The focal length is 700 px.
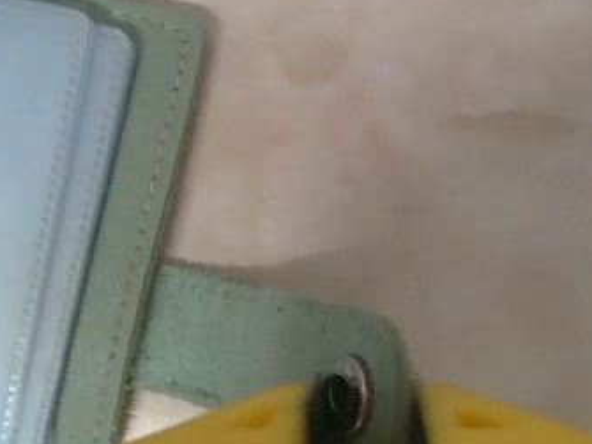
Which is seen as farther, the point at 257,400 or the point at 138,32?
the point at 138,32

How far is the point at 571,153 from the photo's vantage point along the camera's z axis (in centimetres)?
11.5

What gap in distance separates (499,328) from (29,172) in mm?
81

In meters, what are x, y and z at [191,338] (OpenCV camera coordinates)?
(-0.017, 0.019, 0.119)

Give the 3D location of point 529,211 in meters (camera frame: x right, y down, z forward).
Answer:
(0.040, -0.002, 0.116)

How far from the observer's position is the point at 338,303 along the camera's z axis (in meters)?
0.12

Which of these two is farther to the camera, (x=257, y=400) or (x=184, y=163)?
(x=184, y=163)

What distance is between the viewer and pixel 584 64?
0.370 feet

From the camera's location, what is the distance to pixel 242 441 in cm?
7.7

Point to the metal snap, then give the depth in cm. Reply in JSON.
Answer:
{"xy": [352, 391], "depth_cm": 10.6}

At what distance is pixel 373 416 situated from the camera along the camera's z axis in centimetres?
10.6

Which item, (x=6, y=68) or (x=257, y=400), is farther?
(x=6, y=68)

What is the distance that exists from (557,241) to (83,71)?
0.08 metres

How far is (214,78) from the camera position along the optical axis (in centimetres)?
11.8

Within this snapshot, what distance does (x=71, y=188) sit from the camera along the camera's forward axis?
4.51 inches

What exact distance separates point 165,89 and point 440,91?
0.05 meters

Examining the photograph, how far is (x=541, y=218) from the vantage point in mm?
116
